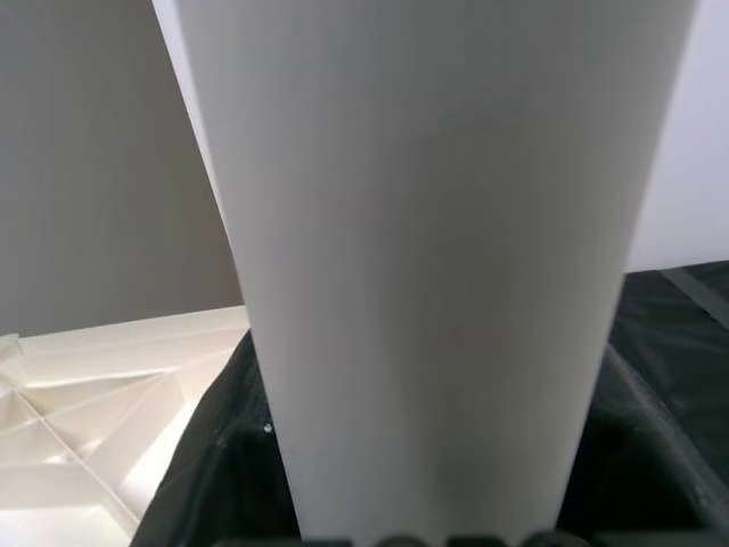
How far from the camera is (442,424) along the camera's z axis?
6.3 centimetres

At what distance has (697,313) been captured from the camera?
1.328 ft

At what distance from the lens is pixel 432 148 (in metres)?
0.05

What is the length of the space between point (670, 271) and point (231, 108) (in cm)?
46.8

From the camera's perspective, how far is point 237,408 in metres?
0.06

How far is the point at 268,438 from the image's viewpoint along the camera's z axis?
6.2cm

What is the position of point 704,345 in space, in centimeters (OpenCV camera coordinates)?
(29.0, 6.9, 38.7)

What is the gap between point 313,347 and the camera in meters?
0.06

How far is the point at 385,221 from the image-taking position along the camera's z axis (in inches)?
2.01

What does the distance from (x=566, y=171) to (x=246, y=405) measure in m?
0.05

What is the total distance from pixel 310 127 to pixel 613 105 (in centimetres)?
3.2

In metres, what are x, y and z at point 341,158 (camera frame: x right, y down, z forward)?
(-0.002, -0.011, 0.049)

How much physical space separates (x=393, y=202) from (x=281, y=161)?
1.3 centimetres

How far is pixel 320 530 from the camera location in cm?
6.5

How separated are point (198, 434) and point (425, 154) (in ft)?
0.15

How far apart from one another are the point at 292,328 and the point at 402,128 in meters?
0.03

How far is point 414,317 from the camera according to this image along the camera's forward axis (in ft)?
0.18

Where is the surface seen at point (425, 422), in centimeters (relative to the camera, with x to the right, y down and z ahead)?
(0.8, 2.1, 6.2)
